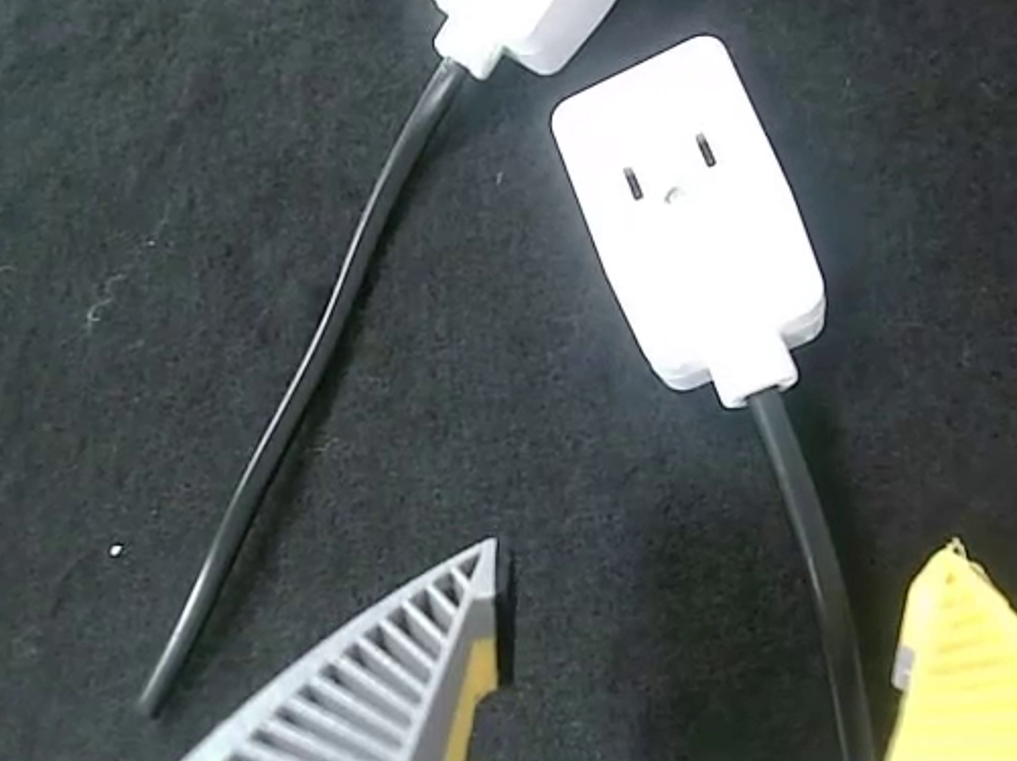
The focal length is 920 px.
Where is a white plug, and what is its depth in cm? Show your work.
Pixel: (685, 195)
Edges: (608, 273), (791, 189)
Span in the image = sqrt((791 - 608)^2 + (273 - 189)^2) = 201 px
Physical span ≈ 3.0 cm
Distance = focal length * physical span / span in the image = 920 * 3.0 / 201 = 13.7 cm
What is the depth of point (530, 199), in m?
0.17
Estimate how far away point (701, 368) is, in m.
0.14
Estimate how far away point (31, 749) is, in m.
0.18
